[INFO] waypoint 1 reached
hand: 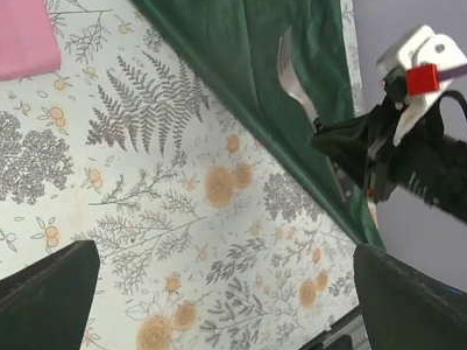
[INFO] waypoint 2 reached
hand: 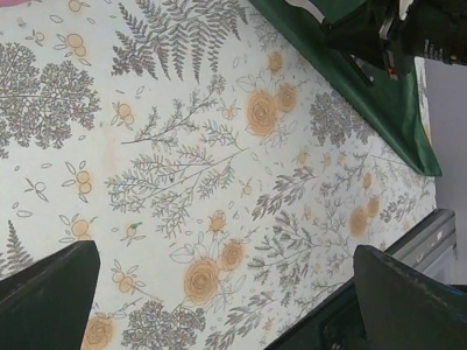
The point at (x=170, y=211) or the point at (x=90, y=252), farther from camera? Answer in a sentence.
Comparing how far the point at (x=170, y=211) and the point at (x=90, y=252) are from the camera, the farther is the point at (x=170, y=211).
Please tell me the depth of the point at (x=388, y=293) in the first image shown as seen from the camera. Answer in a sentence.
Looking through the camera, the point at (x=388, y=293) in the first image shown is about 4.6 inches away.
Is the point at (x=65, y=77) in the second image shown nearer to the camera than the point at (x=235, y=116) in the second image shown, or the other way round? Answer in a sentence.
Between the point at (x=235, y=116) in the second image shown and the point at (x=65, y=77) in the second image shown, the lens is nearest to the point at (x=65, y=77) in the second image shown.
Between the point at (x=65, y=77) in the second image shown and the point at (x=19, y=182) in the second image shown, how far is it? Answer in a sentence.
A straight line from the point at (x=19, y=182) in the second image shown to the point at (x=65, y=77) in the second image shown would be 3.1 inches long.
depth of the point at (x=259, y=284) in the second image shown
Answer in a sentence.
From where the picture was taken, the point at (x=259, y=284) in the second image shown is about 18.2 inches away.
